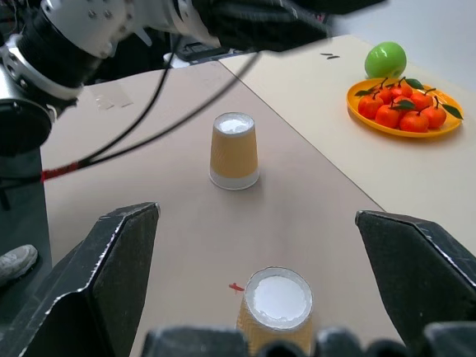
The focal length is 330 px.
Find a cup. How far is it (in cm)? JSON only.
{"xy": [235, 171], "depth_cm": 41.7}
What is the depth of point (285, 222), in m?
0.398
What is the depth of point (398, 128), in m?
0.530
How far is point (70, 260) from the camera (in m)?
0.063
